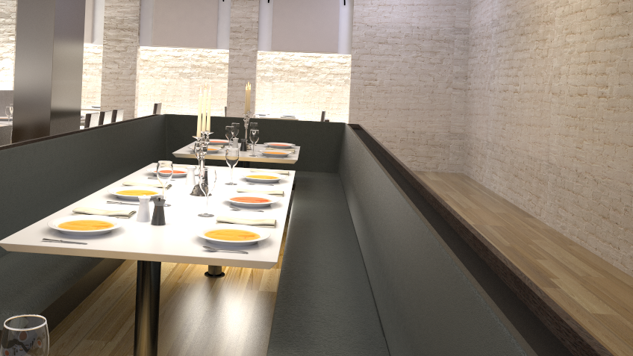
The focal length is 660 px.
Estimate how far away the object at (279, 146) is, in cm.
668.1
